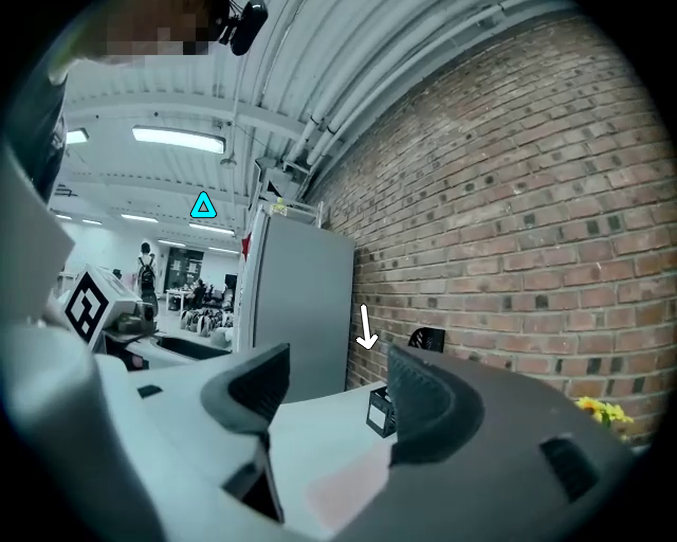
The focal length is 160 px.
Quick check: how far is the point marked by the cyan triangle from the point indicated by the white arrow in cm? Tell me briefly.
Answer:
Roughly 394.2 centimetres.
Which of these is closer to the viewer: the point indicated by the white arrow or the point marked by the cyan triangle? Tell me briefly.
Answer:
The point indicated by the white arrow sits closer.
